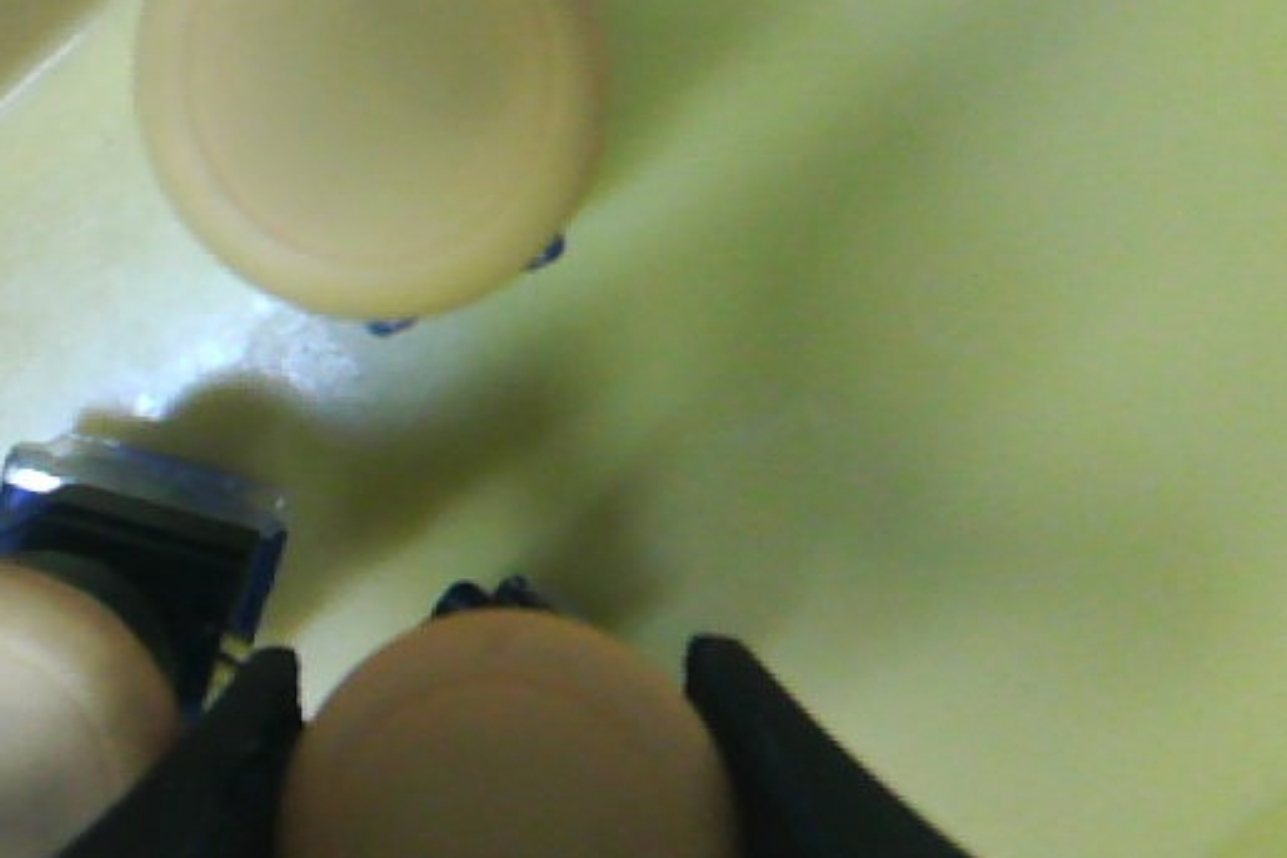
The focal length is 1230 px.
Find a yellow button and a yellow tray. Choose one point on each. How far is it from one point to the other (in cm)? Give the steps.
Yellow button: at (375, 41), depth ≈ 9.6 cm
Yellow tray: at (894, 382), depth ≈ 17.6 cm
Offset across the image ≈ 7.1 cm
Depth offset = 17.6 − 9.6 = 8.0 cm
Distance = √(offset across the image² + depth offset²) = √(7.1² + 8.0²) = 10.7 cm
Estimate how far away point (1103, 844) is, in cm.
18.7
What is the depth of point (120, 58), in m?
0.167
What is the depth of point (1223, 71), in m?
0.172
